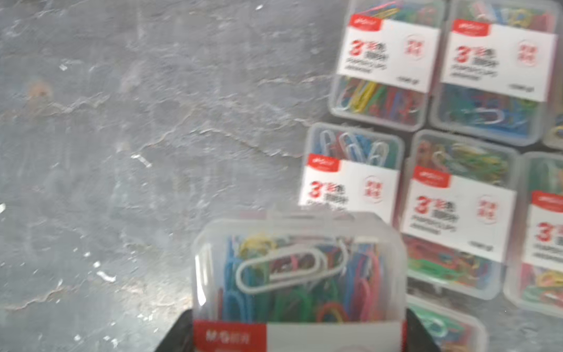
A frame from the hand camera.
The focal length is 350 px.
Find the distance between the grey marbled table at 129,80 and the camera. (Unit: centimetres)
24.3 centimetres.
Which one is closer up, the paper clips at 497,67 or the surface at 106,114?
The paper clips at 497,67.
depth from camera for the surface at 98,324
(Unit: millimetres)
250 millimetres.
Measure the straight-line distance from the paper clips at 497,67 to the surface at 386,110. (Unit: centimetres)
5.8 centimetres.
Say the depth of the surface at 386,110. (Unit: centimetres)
18.4 centimetres.
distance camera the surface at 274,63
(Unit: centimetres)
21.9 centimetres.
